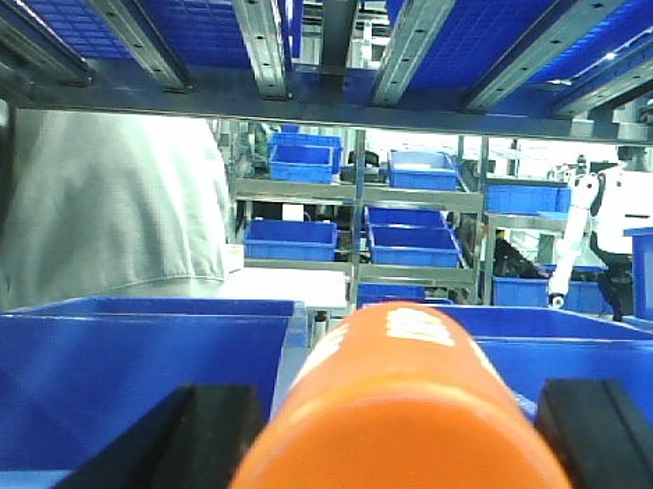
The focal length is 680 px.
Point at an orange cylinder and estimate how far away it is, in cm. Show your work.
Position in the image: (400, 475)
Endpoints: (252, 448), (547, 448)
Span in the image = 547 - 252 = 295 px
Physical span ~ 3.7 cm
Depth = focal length * physical span / span in the image = 680 * 3.7 / 295 = 8.5 cm
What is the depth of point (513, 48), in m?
0.840
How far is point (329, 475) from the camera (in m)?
0.084
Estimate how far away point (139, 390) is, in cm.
66.6
